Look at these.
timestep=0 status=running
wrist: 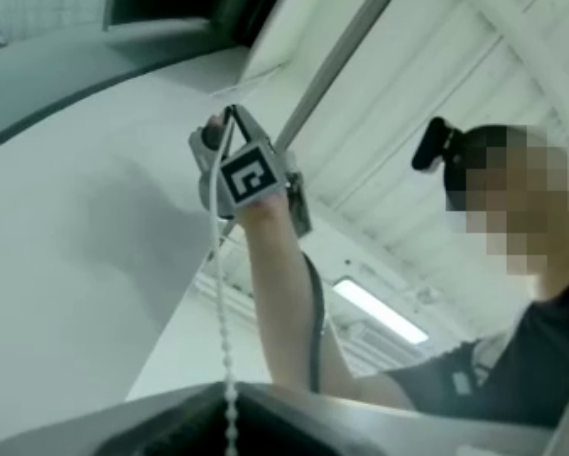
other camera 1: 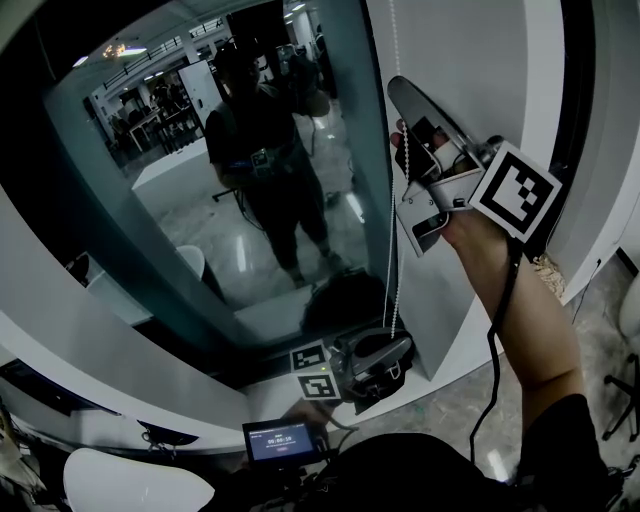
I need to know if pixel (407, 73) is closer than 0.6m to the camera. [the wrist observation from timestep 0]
No.
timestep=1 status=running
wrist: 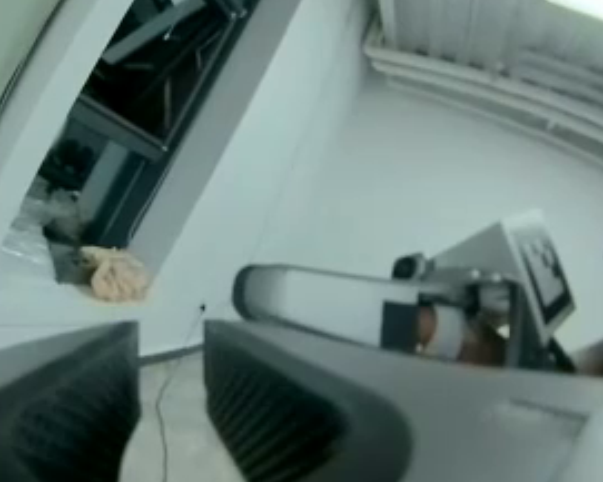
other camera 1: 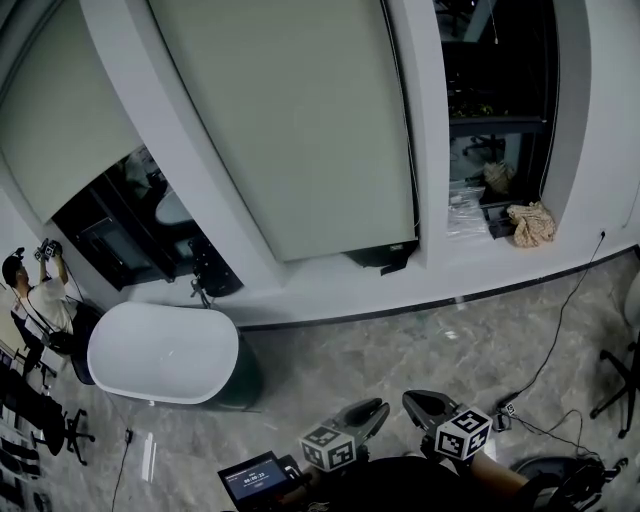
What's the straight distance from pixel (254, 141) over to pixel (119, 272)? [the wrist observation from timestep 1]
~0.83m.
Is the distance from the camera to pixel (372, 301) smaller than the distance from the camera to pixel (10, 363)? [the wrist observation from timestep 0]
No.
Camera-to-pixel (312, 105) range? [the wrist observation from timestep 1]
~1.92m.
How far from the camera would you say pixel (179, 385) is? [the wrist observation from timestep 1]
~1.64m.
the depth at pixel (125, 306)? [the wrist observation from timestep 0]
~0.22m.
